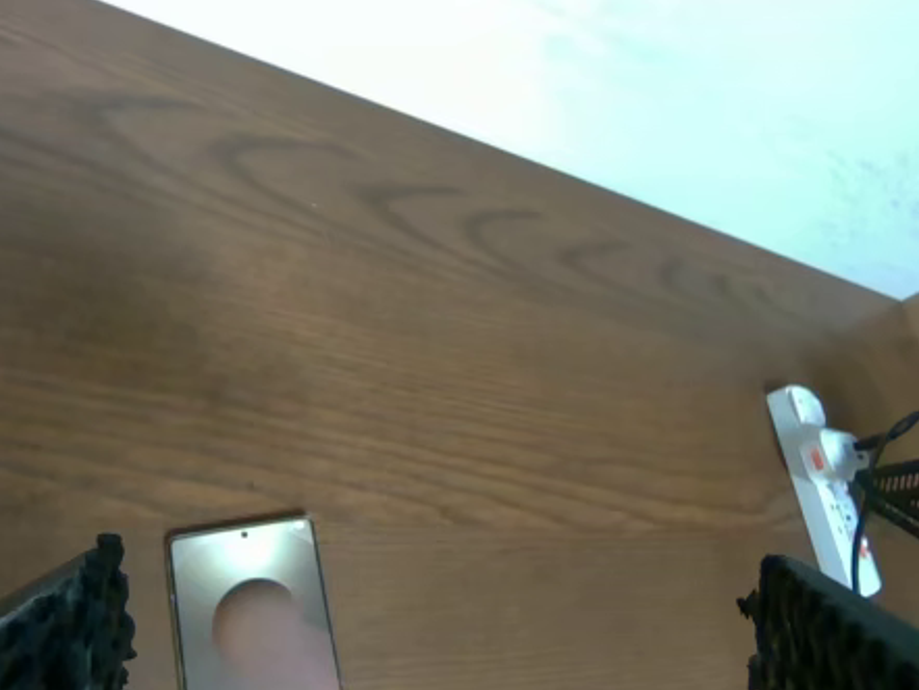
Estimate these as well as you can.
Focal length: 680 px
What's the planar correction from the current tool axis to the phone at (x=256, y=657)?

102 mm to the left / 216 mm down.

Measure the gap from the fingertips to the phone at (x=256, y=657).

About 291 mm.

